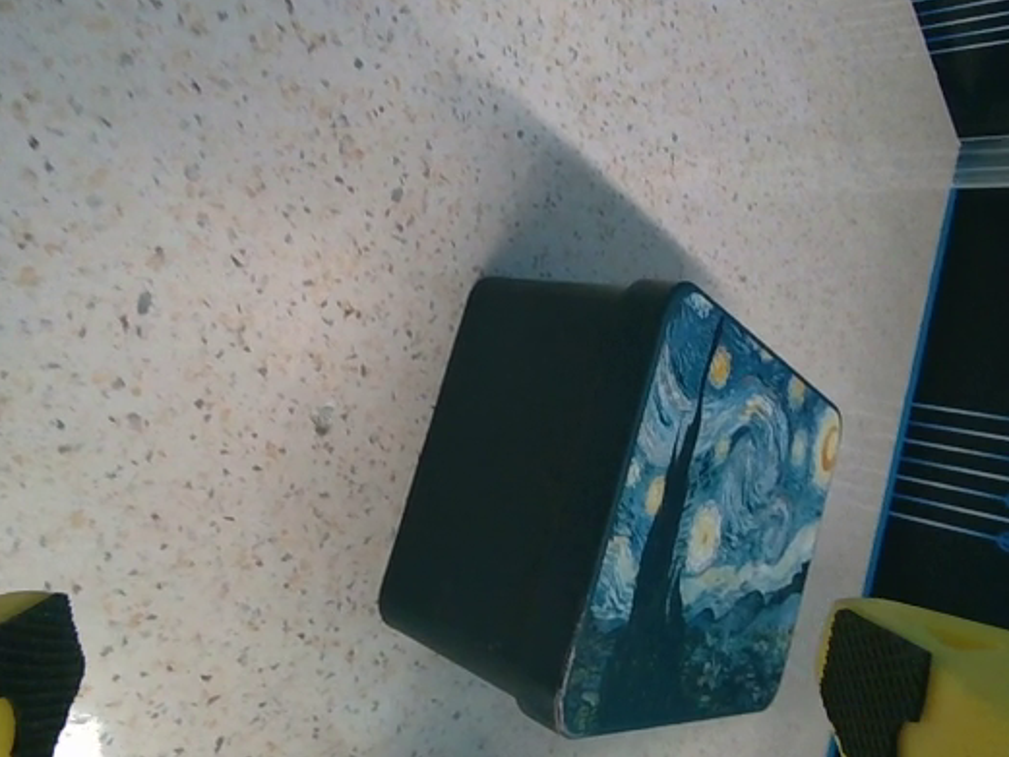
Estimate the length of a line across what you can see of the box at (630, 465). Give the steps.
Real span ≈ 12.3 cm
Edges: (552, 729), (684, 285)
Apparent span = √((684 − 552)² + (729 − 285)²) = 463 px
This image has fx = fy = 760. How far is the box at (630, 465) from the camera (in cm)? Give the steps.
Distance = focal length × real span / apparent span = 760 × 12.3 / 463 = 20.2 cm
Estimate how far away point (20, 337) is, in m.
0.160
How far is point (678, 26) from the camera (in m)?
0.334
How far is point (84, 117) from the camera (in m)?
0.164
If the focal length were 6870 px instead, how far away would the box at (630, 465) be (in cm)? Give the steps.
Distance = focal length × real span / apparent span = 6870 × 12.3 / 463 = 182.5 cm
